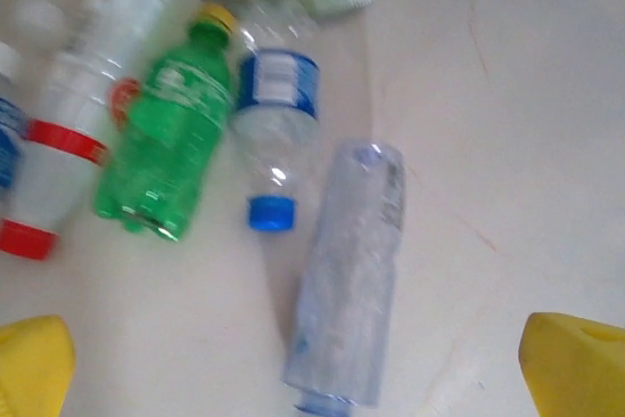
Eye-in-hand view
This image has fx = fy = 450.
Would it be a mistake to describe the bottle at (336, 357) as being to the left of the red cap at (17, 239) in this photo?
A. yes
B. no
=> A.
Which image half, right or left, should the arm drop a lid in so it is on the other side from the red cap at (17, 239)?
A. right
B. left
=> A.
If you slide a sheet of paper up over the printed photo from its bottom edge, which of the bottle at (336, 357) or the red cap at (17, 239) gets hidden first?
A. the red cap
B. the bottle
=> B.
